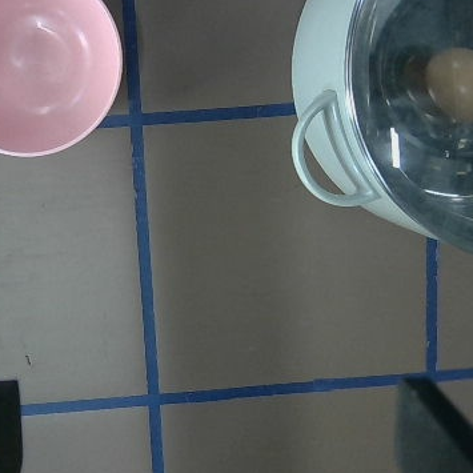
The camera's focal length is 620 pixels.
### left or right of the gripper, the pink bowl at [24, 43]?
left

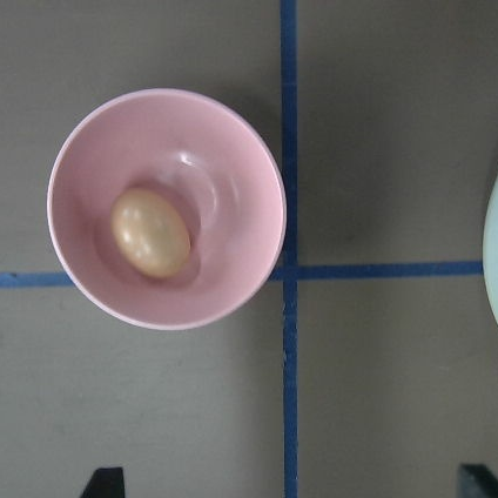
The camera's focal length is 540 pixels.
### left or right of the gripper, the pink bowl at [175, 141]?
left

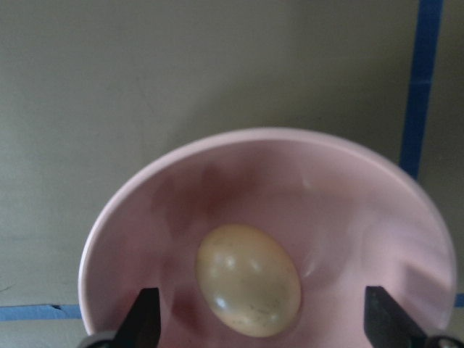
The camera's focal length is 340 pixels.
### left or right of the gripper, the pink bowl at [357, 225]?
right

